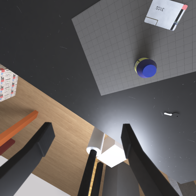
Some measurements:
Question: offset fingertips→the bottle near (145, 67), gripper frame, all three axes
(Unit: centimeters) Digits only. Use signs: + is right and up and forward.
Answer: 12.2, 3.5, 16.6

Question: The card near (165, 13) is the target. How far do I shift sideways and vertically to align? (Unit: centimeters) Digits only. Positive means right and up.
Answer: 18.5, 15.8

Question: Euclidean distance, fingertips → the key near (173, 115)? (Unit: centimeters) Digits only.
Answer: 40.9

